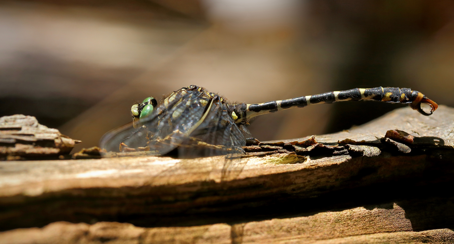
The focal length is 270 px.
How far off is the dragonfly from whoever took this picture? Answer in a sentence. The dragonfly has a depth from the camera of 5.3 cm.
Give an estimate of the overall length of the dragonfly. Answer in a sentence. The maximum extent of the dragonfly is roughly 6.3 cm.
